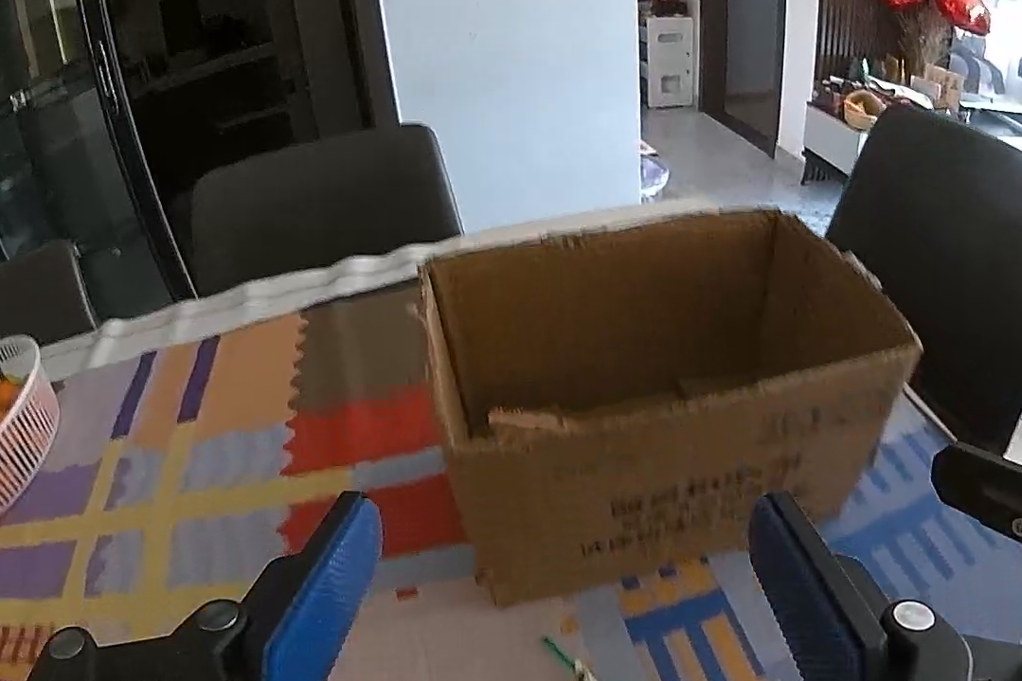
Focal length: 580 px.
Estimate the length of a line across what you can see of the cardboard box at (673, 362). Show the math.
Physical size ≈ 19.9 cm
Endpoints: (648, 223), (709, 551)
Size in the image = √((709 − 648)² + (551 − 223)²) = 334 px
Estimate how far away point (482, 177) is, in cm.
141.6
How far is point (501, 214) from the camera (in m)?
1.493
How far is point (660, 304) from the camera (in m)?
0.380
